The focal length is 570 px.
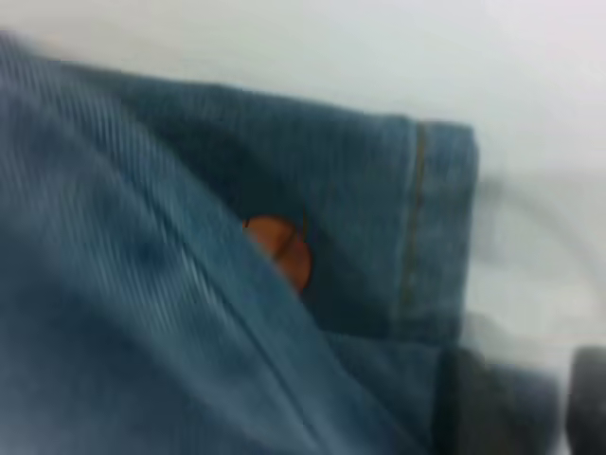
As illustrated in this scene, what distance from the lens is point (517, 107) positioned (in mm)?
180

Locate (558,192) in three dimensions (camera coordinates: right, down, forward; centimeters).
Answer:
(7.7, -1.2, 17.3)

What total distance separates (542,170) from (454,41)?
0.049 meters

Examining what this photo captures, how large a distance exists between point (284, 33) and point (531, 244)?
0.101 m

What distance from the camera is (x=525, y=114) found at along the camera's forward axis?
18.0 centimetres

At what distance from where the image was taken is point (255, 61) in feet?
0.606

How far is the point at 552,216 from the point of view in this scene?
0.567 ft

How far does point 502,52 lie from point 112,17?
12.7 centimetres

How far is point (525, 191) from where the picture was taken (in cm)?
17.4

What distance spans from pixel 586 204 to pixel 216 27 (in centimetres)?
12.7

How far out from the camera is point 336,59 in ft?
0.601

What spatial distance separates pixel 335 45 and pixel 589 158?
0.085m

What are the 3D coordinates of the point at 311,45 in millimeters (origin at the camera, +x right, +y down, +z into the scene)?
(4, -60, 185)

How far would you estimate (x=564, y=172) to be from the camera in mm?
174

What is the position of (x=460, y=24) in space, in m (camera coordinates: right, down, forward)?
(0.052, -0.067, 0.185)

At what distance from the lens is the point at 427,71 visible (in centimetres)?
18.0

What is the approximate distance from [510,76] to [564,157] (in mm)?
30

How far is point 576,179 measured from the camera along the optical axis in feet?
0.567
